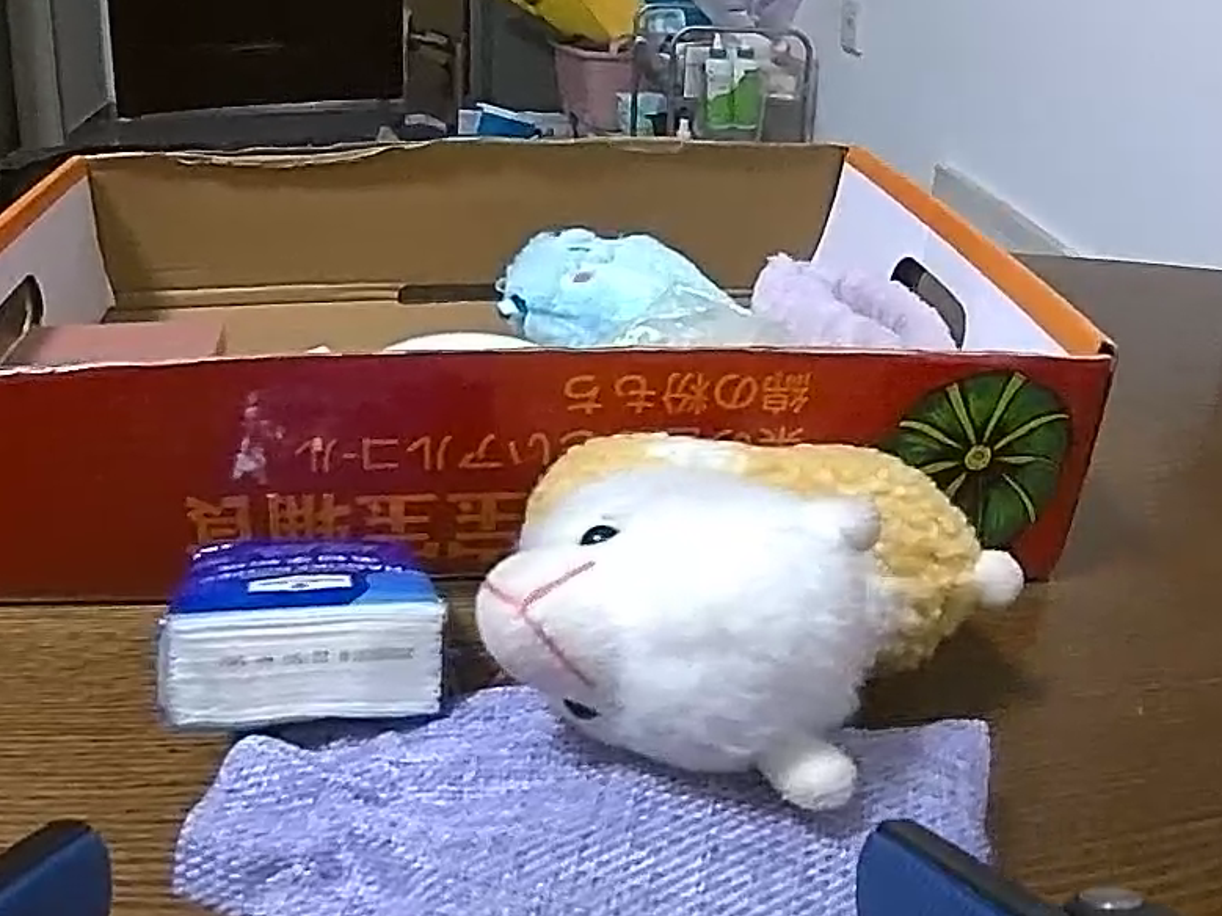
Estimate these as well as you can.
[INFO] which nearer the orange cardboard box at (18, 482) or the white plush hamster at (697, 617): white plush hamster
[INFO] the white plush hamster at (697, 617) width estimate (centimeters): 6.1
[INFO] the lilac knitted cloth at (574, 901) distance from viewpoint (centimeters): 17.6
